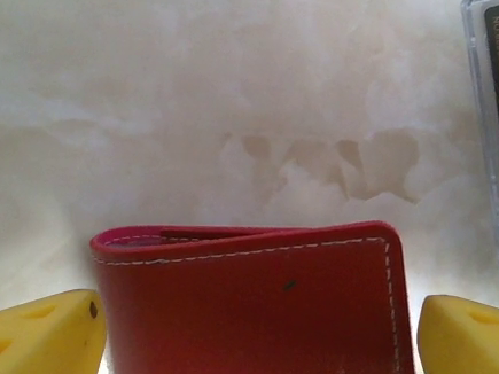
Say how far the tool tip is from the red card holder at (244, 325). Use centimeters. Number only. 0.4
